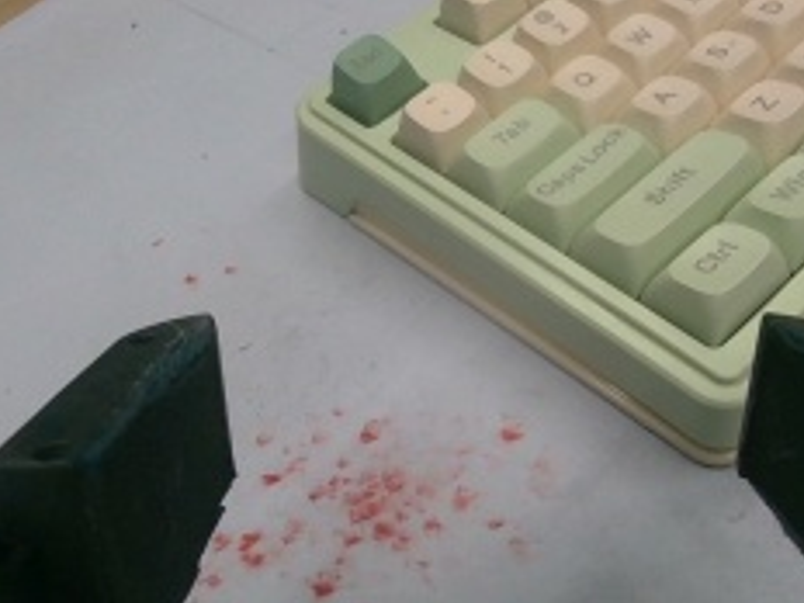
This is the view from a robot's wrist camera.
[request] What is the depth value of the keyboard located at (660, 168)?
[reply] 154 millimetres
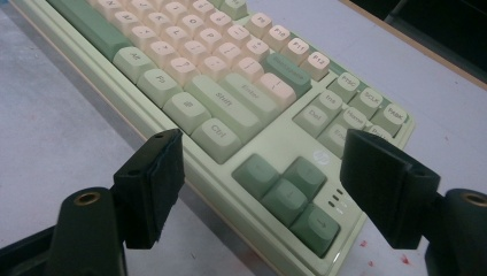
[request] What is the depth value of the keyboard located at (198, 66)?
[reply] 162 millimetres
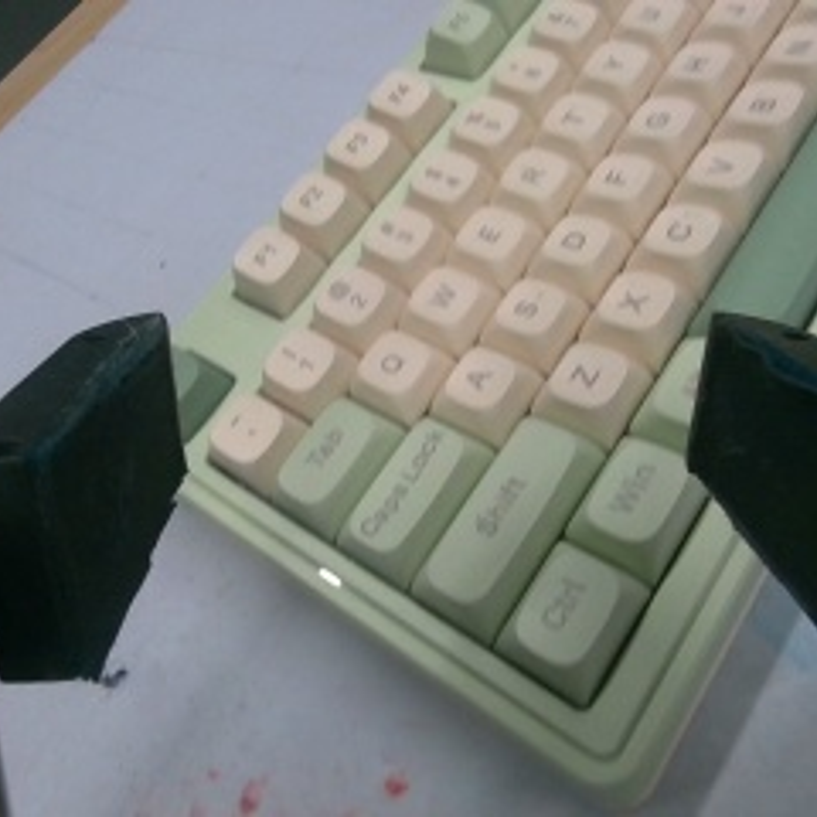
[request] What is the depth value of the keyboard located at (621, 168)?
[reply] 162 millimetres
